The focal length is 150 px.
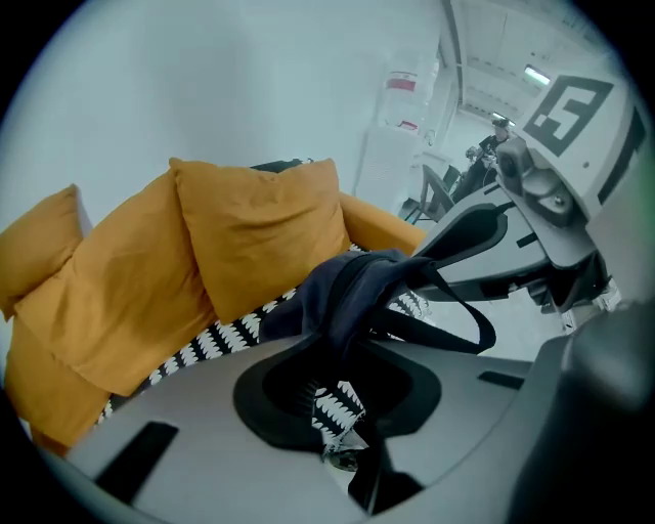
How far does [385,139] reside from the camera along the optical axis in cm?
67.8

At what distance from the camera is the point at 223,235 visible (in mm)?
264

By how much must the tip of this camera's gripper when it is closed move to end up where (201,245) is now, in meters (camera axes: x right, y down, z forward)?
(-0.254, -0.082, 0.137)

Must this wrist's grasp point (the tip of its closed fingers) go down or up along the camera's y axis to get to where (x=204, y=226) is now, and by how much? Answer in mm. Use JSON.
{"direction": "up", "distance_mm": 114}

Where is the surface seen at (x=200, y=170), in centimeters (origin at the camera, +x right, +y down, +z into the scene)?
(-24.0, -16.7, 21.4)

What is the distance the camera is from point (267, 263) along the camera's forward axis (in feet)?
1.145

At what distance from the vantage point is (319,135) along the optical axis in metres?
0.545

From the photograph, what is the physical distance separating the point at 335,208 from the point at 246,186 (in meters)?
0.306

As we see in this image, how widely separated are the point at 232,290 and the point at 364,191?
3.025 ft

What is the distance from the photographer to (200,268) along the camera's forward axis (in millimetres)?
265

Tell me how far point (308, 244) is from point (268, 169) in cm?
29.4

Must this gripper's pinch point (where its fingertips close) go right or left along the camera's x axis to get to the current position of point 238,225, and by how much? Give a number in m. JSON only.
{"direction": "left", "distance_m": 0.188}

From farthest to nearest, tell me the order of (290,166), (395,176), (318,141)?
(395,176) > (318,141) > (290,166)

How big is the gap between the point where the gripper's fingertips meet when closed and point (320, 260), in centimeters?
37.0

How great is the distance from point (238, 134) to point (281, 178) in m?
0.213

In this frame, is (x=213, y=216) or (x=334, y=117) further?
(x=334, y=117)

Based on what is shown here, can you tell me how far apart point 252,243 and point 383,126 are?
2.900 feet

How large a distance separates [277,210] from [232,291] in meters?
0.214

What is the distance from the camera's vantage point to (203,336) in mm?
309

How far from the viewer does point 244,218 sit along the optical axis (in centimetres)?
28.4

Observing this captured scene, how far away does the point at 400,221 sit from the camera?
1.682 feet

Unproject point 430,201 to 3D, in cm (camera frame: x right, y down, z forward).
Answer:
(89.5, -52.1, 118.5)

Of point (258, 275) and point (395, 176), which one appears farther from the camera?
point (395, 176)

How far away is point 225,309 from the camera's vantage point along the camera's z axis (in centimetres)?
31.9

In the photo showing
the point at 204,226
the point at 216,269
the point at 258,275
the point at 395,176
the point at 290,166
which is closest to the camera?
the point at 204,226

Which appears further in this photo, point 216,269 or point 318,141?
point 318,141

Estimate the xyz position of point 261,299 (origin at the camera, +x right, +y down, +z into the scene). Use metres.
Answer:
(-0.171, 0.100, 0.366)
